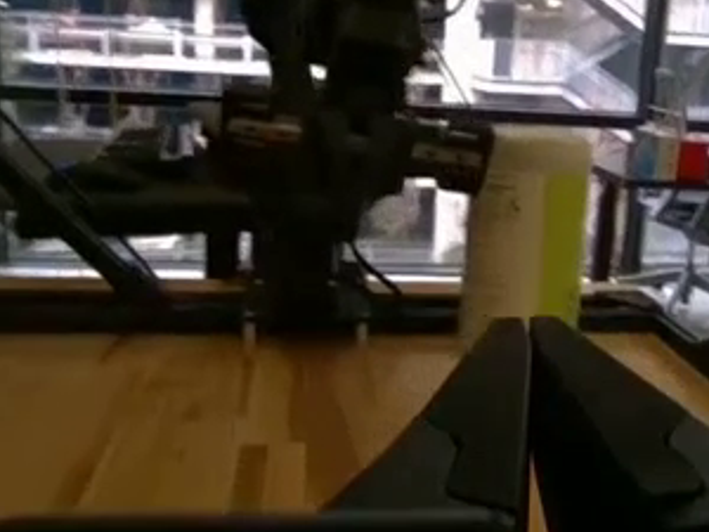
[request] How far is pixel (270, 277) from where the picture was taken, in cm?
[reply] approx. 77.1 centimeters
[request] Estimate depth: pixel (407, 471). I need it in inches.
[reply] approx. 2.5 inches
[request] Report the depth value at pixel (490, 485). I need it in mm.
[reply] approx. 61 millimeters
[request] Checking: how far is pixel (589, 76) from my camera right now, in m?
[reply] approx. 3.694 meters
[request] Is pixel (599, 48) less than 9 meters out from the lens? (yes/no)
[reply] yes
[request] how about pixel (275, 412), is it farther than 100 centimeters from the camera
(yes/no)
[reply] no
